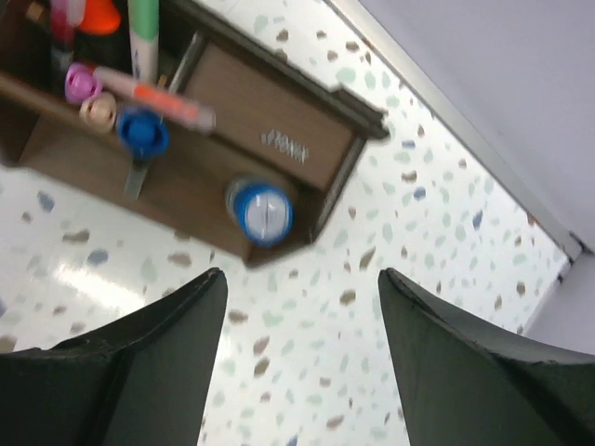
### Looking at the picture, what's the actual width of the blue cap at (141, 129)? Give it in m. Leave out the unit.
0.016

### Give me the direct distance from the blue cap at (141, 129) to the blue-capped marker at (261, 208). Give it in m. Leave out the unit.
0.070

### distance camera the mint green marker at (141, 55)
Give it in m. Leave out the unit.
0.179

